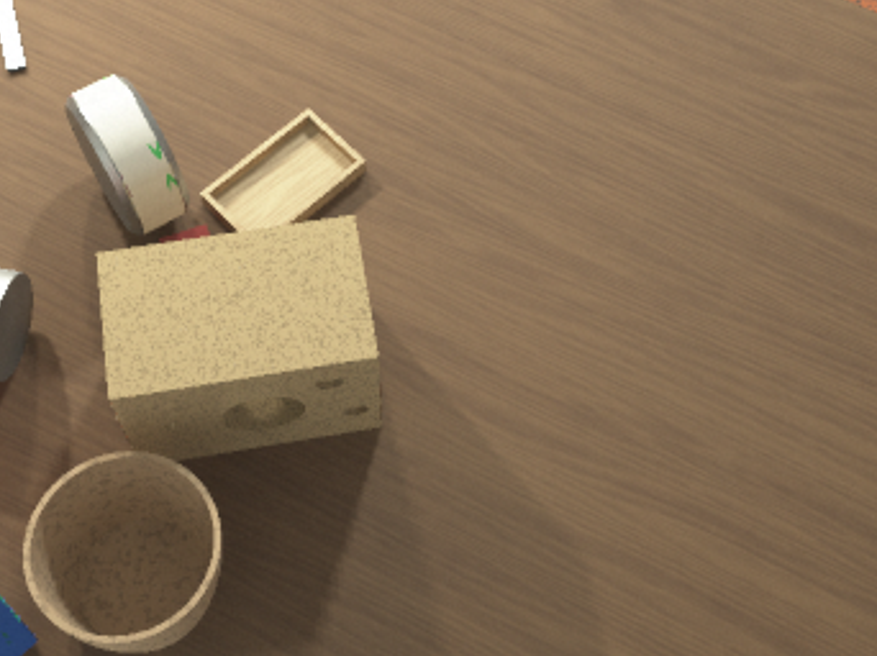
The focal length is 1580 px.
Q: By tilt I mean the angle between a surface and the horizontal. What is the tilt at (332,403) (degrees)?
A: 90
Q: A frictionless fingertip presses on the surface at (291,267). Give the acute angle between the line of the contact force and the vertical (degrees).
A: 0
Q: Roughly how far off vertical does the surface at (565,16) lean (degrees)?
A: 90
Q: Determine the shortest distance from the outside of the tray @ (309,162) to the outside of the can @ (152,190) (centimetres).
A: 1
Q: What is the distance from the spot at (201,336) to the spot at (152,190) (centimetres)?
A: 11
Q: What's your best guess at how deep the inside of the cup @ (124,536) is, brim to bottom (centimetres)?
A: 6
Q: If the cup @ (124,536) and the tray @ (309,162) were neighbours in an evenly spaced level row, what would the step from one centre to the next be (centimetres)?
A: 24
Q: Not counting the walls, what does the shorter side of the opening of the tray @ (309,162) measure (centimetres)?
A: 4
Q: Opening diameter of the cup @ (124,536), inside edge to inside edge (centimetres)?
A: 8
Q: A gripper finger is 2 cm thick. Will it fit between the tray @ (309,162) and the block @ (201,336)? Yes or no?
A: Yes
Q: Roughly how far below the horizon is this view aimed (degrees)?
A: 66
